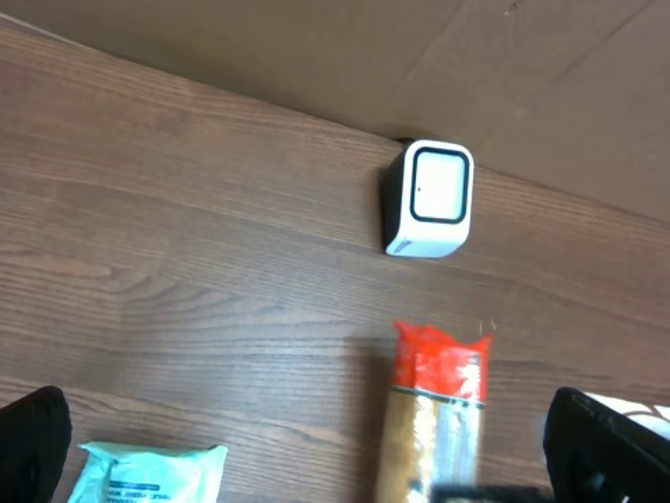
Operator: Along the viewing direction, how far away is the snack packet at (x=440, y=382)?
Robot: 0.425 metres
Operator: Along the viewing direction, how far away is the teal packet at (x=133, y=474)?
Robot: 0.403 metres
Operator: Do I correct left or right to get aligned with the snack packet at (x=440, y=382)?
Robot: right
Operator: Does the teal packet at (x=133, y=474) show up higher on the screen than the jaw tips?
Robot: no
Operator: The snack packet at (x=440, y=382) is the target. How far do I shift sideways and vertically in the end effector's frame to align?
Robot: right: 0.130 metres, down: 0.224 metres
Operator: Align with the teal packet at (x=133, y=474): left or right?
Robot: left
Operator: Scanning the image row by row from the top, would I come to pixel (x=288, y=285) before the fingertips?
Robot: yes
